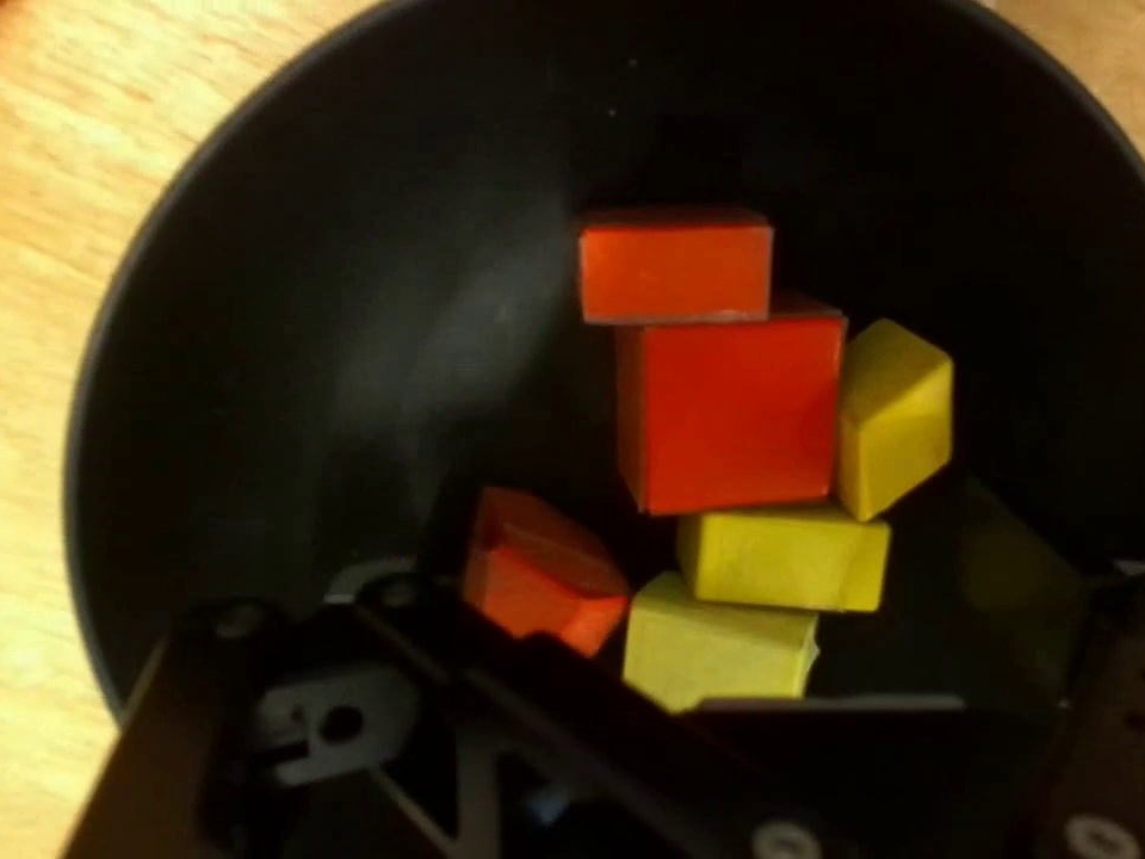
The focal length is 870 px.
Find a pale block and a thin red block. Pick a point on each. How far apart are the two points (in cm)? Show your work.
Pale block: at (719, 646), depth ≈ 16.5 cm
Thin red block: at (676, 274), depth ≈ 14.6 cm
Difference in the image plane ≈ 6.7 cm
Depth difference = 16.5 − 14.6 = 1.9 cm
Total distance = √(difference in the image plane² + depth difference²) = √(6.7² + 1.9²) = 7.0 cm
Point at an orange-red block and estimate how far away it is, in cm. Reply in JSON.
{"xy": [546, 585], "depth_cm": 15.9}
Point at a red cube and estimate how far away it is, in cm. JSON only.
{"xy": [743, 416], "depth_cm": 15.5}
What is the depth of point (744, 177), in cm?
16.2
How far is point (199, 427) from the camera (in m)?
0.139
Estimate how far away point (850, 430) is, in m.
0.155
